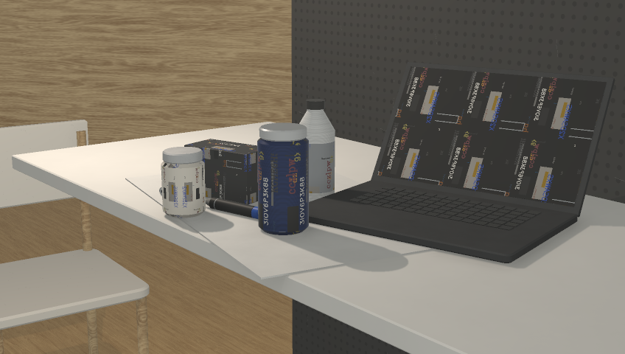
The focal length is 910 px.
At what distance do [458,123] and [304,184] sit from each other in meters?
0.35

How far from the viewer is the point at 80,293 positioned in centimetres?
236.4

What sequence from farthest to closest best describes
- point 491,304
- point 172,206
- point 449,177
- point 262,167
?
point 449,177
point 172,206
point 262,167
point 491,304

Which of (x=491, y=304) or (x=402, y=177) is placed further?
(x=402, y=177)

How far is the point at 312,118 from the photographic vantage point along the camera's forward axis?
1.41 m

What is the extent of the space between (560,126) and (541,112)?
0.04m

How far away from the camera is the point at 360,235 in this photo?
1.25m

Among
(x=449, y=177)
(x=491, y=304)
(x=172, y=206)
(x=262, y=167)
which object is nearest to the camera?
(x=491, y=304)

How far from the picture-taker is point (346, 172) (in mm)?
1639

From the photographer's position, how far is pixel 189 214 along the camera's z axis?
1333 millimetres

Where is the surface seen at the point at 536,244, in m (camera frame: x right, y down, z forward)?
(0.295, 0.089, 1.200)

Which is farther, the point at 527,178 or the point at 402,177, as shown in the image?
the point at 402,177

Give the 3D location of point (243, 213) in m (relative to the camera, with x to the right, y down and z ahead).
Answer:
(-0.101, 0.054, 1.339)

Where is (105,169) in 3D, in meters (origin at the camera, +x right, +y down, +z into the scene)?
(-0.376, -0.014, 1.657)

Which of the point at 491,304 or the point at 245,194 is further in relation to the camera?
the point at 245,194

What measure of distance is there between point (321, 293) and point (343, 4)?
3.544 ft

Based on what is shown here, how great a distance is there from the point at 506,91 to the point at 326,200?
0.34 meters

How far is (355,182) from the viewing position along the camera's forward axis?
1.55 m

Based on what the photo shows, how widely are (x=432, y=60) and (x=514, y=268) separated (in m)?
0.77

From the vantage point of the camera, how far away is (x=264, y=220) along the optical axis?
1255 mm

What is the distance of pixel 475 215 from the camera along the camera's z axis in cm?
130.8

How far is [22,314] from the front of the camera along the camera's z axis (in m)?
2.23

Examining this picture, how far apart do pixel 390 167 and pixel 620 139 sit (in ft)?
1.26
